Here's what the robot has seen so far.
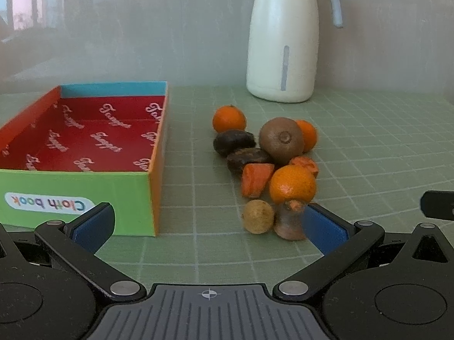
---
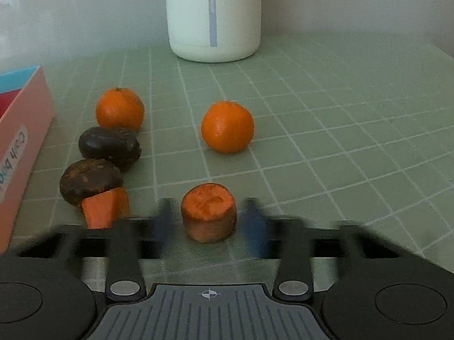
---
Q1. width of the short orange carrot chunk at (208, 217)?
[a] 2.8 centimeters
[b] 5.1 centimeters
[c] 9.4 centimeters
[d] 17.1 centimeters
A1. a

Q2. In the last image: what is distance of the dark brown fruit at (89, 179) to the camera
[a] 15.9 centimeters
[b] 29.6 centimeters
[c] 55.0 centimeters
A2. a

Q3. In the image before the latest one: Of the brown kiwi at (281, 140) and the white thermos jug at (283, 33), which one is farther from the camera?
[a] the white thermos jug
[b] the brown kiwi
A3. a

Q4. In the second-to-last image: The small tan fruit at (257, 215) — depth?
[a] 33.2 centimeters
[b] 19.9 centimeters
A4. b

